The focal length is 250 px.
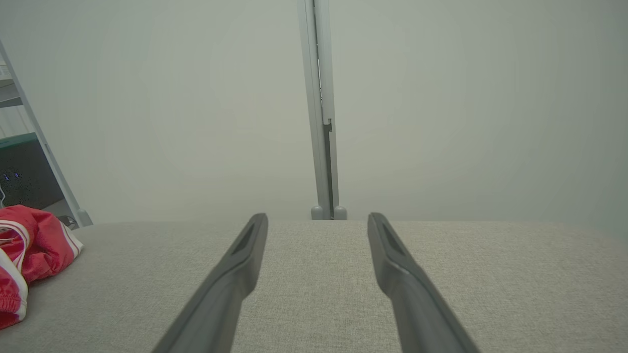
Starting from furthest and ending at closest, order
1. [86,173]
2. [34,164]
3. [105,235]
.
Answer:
[34,164], [86,173], [105,235]

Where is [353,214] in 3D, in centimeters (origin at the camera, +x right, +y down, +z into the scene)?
(12.0, 11.9, 76.0)

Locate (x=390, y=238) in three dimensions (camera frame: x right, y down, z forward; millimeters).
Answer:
(28, 23, 90)

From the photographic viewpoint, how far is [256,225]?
9.4cm

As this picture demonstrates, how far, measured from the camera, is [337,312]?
239 mm

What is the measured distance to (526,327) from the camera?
0.210 metres

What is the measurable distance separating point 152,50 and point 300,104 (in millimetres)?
432

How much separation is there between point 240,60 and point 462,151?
616 mm

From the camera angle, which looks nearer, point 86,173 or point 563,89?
point 563,89

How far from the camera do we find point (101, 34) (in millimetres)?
700

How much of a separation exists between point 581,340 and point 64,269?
0.643 metres

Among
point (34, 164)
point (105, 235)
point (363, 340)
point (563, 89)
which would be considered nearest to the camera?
point (363, 340)

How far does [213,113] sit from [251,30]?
0.780 ft

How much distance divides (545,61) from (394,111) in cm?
32.8

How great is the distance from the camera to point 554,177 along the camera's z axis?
24.23 inches

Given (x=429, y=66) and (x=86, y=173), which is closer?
(x=429, y=66)

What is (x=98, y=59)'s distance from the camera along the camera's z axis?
726mm

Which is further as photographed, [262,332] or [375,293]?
[375,293]

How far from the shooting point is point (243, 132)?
0.730 meters

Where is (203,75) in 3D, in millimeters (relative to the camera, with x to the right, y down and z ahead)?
(-300, -273, 693)

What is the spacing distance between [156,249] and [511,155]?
802 mm

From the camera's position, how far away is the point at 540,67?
1.799 feet

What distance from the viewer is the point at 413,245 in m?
0.347
